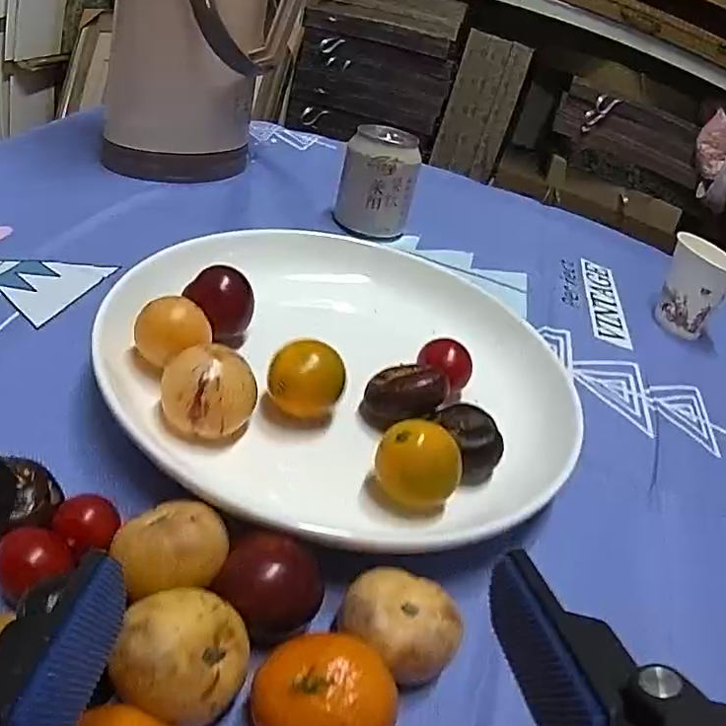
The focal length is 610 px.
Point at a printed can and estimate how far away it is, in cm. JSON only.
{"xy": [383, 159], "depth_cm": 46.8}
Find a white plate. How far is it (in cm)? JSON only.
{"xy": [361, 297], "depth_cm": 40.0}
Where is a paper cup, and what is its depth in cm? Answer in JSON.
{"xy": [700, 274], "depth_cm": 45.0}
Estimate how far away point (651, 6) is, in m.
0.986
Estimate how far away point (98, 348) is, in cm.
26.9
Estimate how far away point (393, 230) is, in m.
0.513
